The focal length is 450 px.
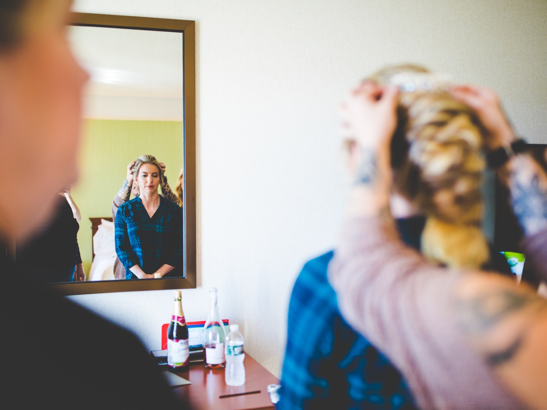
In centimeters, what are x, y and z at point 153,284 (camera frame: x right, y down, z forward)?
(-47, 31, 177)

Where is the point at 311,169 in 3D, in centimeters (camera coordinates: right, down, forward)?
(16, -15, 192)

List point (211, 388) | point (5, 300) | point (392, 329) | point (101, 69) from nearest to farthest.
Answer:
1. point (5, 300)
2. point (392, 329)
3. point (211, 388)
4. point (101, 69)

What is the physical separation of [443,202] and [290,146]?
1386 mm

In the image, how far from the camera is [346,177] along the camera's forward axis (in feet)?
1.96

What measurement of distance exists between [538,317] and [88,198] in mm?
1590

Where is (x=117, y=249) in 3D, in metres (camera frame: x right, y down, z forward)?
(-0.60, 0.17, 1.74)

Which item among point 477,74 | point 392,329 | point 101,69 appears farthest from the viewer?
point 477,74

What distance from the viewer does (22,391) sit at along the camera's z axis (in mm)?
365

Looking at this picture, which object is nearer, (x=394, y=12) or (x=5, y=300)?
(x=5, y=300)

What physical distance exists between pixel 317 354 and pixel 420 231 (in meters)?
0.21

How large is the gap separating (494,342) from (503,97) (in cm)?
198

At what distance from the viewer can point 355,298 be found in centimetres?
53

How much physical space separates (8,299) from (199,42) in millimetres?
1631

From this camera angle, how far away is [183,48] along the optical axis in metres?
1.81

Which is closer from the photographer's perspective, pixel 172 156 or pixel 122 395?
pixel 122 395

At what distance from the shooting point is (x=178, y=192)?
1.80 meters

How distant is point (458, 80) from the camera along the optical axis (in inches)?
79.7

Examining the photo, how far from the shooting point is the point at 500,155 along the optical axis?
65 centimetres

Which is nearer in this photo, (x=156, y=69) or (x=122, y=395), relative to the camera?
(x=122, y=395)

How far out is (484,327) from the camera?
47 cm

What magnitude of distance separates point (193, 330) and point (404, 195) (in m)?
1.32

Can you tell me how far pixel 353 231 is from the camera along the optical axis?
1.76 ft
